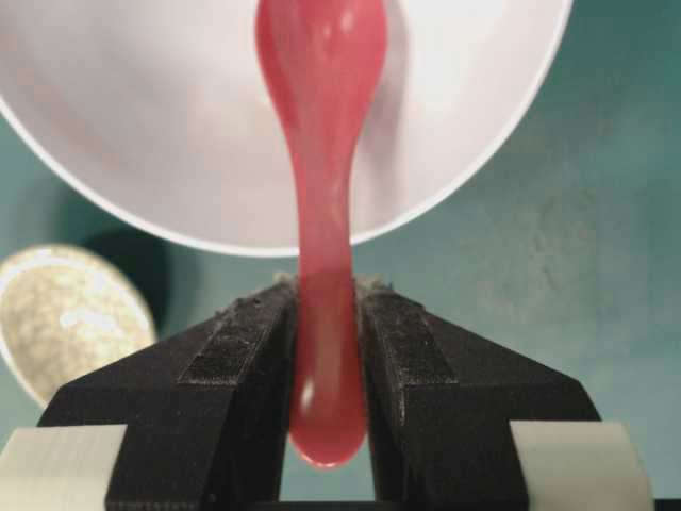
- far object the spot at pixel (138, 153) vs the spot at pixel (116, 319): the spot at pixel (116, 319)
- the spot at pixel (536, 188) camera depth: 24.8 cm
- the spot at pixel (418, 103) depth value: 21.2 cm
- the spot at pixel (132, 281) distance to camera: 27.8 cm
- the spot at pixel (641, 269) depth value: 25.7 cm
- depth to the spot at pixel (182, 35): 22.4 cm
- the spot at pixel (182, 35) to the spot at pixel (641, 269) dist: 18.3 cm
